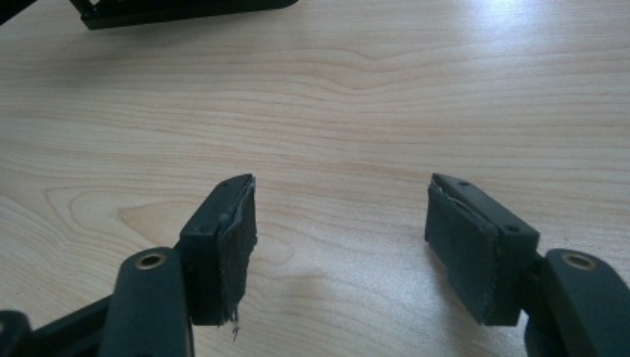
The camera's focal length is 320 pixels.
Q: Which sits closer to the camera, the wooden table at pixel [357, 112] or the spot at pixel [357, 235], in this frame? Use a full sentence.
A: Out of the wooden table at pixel [357, 112] and the spot at pixel [357, 235], closest to the camera is the spot at pixel [357, 235].
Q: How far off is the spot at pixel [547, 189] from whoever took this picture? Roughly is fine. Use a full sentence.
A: The spot at pixel [547, 189] has a depth from the camera of 12 cm.
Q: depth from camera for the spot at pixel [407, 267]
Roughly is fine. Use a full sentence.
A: The distance between the lens and the spot at pixel [407, 267] is 11 cm.
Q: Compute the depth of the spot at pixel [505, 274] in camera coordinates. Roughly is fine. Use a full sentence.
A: The camera is separated from the spot at pixel [505, 274] by 7 cm.
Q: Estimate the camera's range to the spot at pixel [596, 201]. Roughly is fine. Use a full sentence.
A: The depth of the spot at pixel [596, 201] is 11 cm.
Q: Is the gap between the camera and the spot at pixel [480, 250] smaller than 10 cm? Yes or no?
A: Yes
